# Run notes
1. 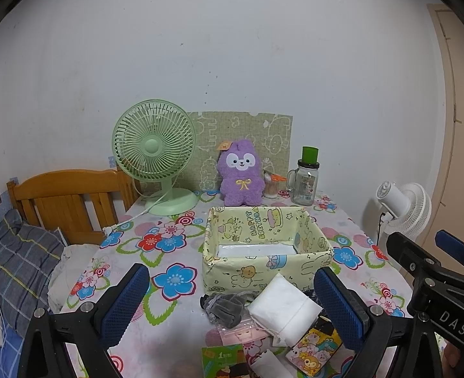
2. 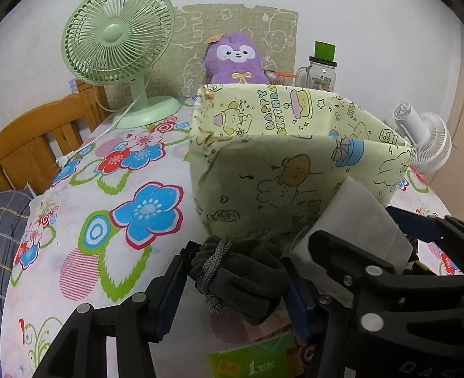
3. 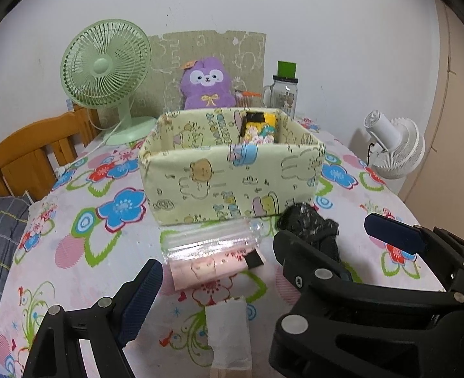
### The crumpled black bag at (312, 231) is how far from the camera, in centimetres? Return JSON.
{"result_cm": 18.6}

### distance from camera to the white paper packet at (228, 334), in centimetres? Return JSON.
{"result_cm": 12.3}

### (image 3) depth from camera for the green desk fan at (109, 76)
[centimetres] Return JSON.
{"result_cm": 30.7}

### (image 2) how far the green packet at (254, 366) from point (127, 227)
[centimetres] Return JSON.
{"result_cm": 17.1}

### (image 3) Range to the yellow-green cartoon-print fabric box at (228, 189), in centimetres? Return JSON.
{"result_cm": 20.2}

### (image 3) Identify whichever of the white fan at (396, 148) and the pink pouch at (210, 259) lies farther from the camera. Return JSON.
{"result": "white fan"}

